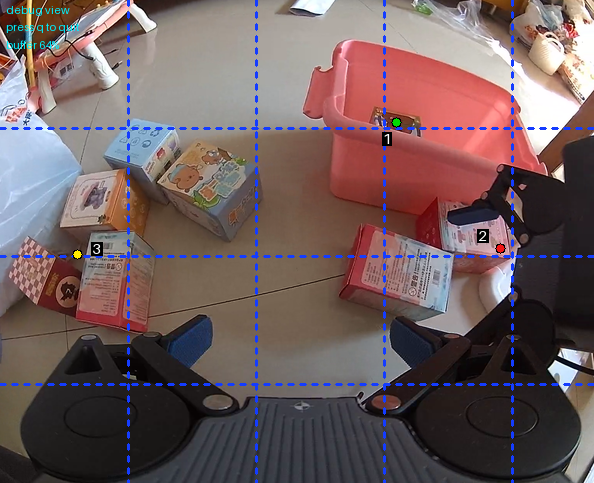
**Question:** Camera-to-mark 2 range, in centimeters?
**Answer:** 30

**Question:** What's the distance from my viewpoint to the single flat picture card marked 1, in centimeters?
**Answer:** 36

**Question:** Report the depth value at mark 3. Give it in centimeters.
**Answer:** 35

